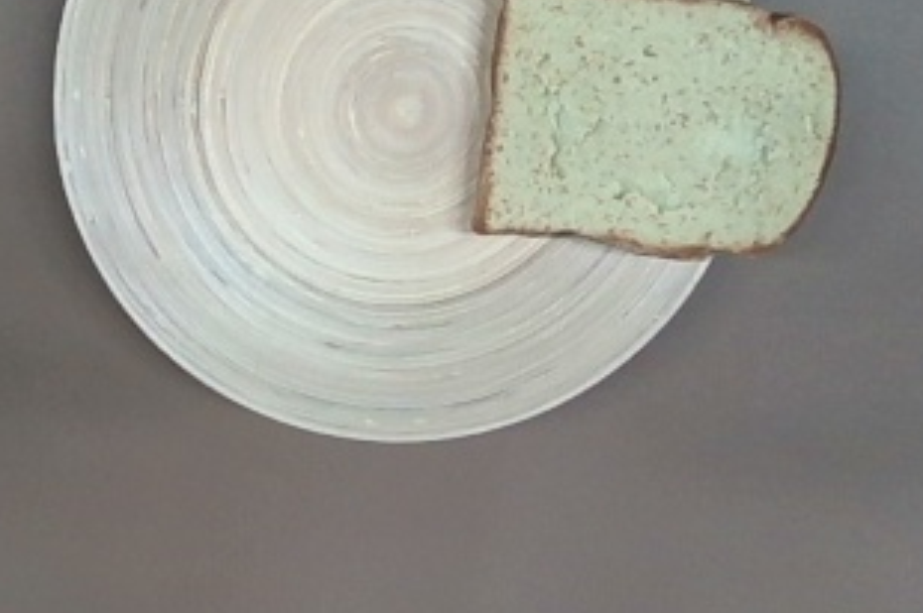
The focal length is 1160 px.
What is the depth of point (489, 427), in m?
0.538
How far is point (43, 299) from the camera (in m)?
0.563
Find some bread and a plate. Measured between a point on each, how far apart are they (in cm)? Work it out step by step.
Bread: at (650, 123), depth ≈ 48.5 cm
Plate: at (331, 117), depth ≈ 52.6 cm
Gap in the image plane ≈ 13.4 cm
Depth gap = 52.6 - 48.5 = 4.1 cm
Total distance = √(gap in the image plane² + depth gap²) = √(13.4² + 4.1²) = 14.0 cm
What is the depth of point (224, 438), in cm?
58.4
